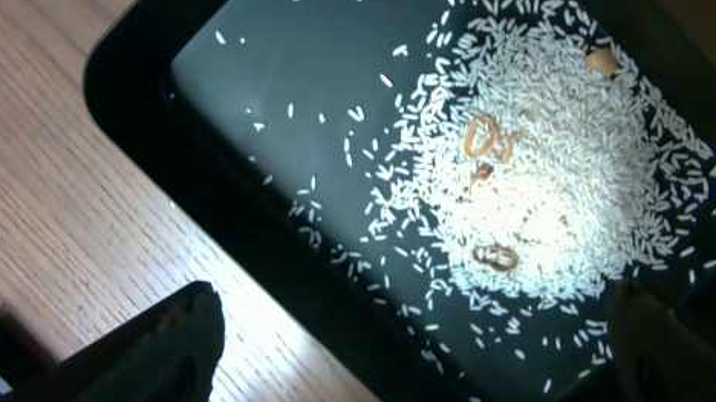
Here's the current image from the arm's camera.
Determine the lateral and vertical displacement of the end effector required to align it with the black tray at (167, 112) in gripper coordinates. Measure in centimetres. It's 11 centimetres left and 2 centimetres down in the gripper's frame.
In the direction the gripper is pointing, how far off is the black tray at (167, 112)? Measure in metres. 0.14 metres or so.
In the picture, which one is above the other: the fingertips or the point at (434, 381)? In the picture, the fingertips are above the point at (434, 381).
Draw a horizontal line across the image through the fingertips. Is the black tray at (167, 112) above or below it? The black tray at (167, 112) appears above the fingertips in the image.
